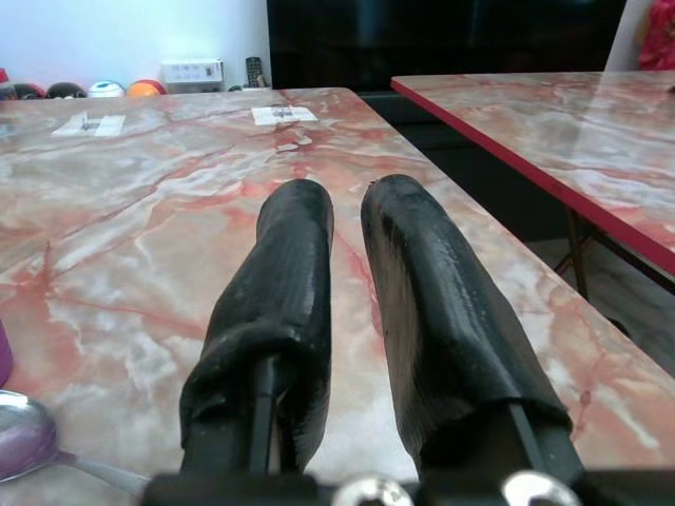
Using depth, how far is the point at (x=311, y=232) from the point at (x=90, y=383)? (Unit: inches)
8.9
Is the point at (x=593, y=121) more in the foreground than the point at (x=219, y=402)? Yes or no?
No.
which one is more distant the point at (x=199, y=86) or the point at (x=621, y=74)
point at (x=199, y=86)
